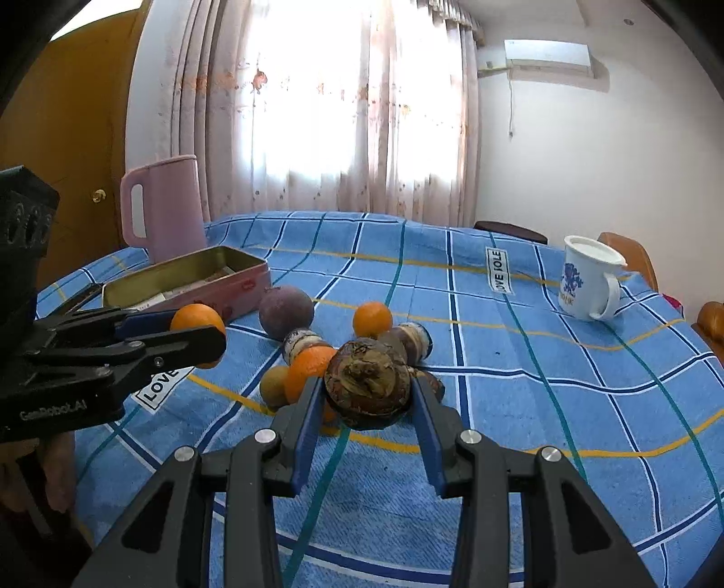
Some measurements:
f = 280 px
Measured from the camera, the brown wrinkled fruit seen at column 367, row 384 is 4.2 inches away.
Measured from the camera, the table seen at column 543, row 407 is 6.4 inches away.
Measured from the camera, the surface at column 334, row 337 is 9.9 inches away.
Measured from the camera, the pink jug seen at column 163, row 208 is 16.0 inches away.
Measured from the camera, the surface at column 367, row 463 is 5.4 inches away.
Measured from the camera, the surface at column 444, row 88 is 61.0 inches away.
